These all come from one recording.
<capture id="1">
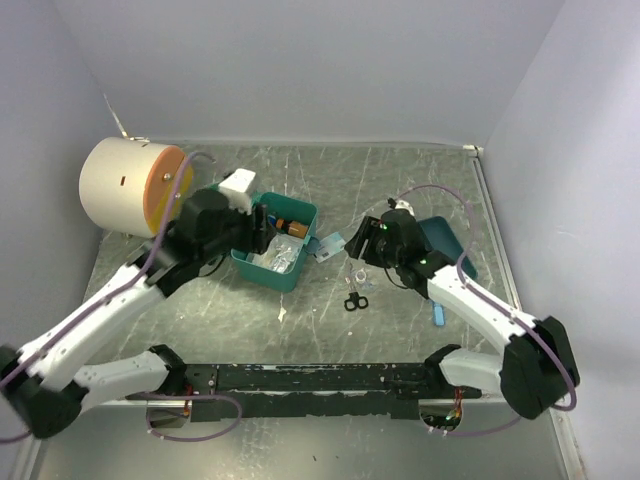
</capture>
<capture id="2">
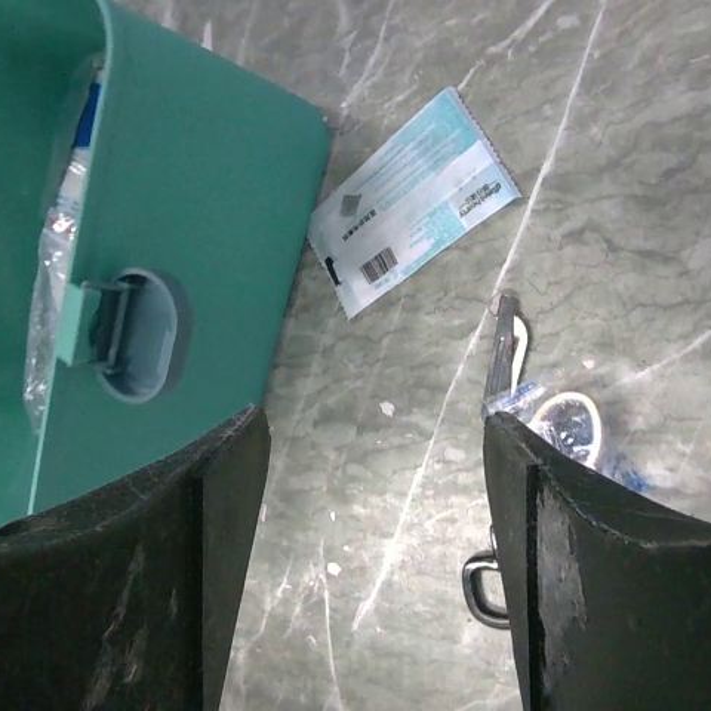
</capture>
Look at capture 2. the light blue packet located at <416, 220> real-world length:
101 mm
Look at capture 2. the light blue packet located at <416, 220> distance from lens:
264 mm
